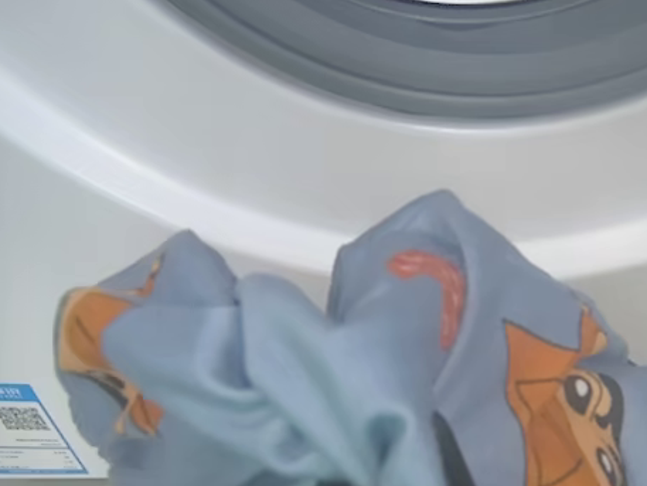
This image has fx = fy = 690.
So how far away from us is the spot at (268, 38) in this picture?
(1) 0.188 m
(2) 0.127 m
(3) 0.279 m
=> (3)
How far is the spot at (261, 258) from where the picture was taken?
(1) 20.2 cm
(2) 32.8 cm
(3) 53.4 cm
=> (2)
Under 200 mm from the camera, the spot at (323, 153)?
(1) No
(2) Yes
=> (1)
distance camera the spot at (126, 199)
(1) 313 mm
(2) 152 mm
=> (1)
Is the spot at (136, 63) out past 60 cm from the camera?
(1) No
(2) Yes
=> (1)
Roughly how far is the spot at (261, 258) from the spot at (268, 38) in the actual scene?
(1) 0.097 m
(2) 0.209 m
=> (1)
